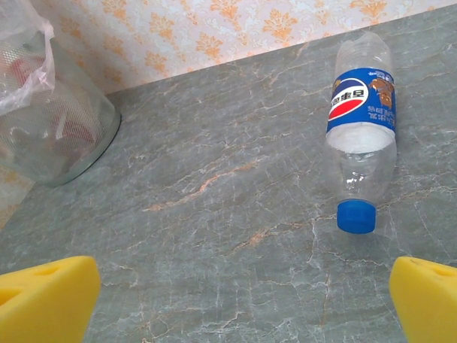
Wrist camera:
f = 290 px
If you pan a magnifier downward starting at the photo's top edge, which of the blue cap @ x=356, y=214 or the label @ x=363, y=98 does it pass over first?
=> The label
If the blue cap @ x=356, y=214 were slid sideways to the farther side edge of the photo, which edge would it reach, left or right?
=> Left
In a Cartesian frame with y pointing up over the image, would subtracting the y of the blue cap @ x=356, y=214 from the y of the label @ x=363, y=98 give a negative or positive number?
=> Positive
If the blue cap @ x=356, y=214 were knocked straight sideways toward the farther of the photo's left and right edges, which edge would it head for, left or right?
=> Left
